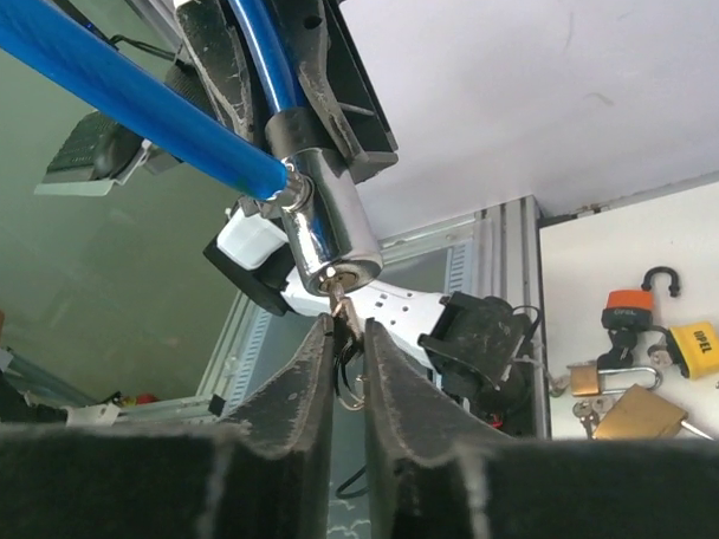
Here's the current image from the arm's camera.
- the spot at pixel x=355, y=247 camera range: 14.5 cm
- line length the spot at pixel x=122, y=28 to the spot at pixel x=355, y=247: 63.6 cm
- camera-to-spot at pixel x=97, y=144 distance: 65.0 cm
- range to the spot at pixel x=687, y=108: 59.6 cm
- the spot at pixel x=122, y=28 camera depth: 62.7 cm
